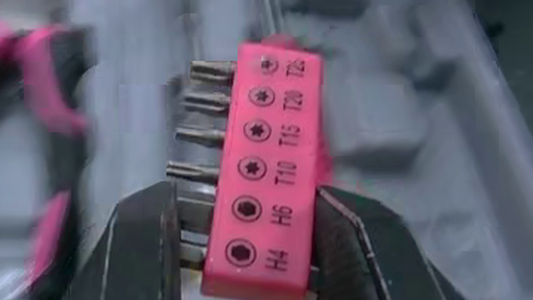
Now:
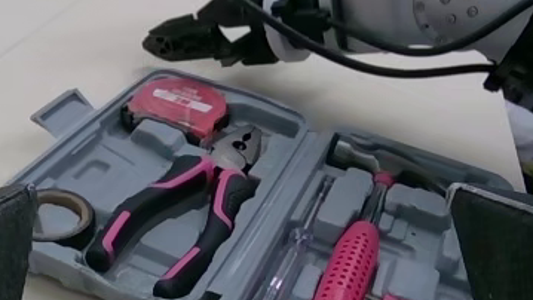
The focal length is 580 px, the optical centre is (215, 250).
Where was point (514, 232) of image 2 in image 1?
on the gripper
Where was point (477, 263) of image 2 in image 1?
on the gripper
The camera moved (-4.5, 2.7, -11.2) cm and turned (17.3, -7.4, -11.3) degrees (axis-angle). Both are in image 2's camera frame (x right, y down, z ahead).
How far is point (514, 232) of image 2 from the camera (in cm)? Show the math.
Same point in image 1: it moves with the camera, so can't triangulate
Depth ≈ 8.0 cm
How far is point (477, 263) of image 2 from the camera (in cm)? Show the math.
Same point in image 1: it moves with the camera, so can't triangulate
Depth ≈ 9.0 cm
